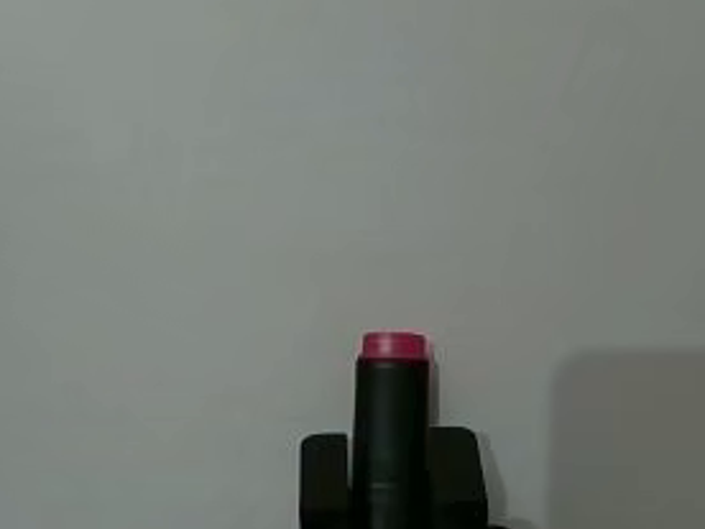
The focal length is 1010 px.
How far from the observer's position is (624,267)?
0.651ft

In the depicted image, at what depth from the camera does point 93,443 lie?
7.81 inches

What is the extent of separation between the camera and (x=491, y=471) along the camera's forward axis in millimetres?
192

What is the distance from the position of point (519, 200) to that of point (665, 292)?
33 mm

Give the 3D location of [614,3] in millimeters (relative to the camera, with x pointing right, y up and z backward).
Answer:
(56, 56, -211)

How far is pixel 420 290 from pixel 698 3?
8.6cm

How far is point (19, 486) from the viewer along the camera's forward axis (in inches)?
7.77

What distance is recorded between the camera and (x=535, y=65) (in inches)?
8.23

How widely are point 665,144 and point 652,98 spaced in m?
0.010

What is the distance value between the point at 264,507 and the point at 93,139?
83mm

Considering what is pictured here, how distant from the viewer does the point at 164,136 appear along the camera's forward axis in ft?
0.693

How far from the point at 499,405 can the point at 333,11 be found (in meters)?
0.090

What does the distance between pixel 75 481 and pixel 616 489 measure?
102 millimetres

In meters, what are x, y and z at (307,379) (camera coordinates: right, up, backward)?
(-0.009, -0.022, -0.198)

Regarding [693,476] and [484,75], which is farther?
[484,75]

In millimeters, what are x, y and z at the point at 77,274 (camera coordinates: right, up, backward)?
(-56, -2, -206)

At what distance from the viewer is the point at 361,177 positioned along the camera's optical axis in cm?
20.6

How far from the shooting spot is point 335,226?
20.4 centimetres

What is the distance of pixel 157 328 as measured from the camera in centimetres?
20.2
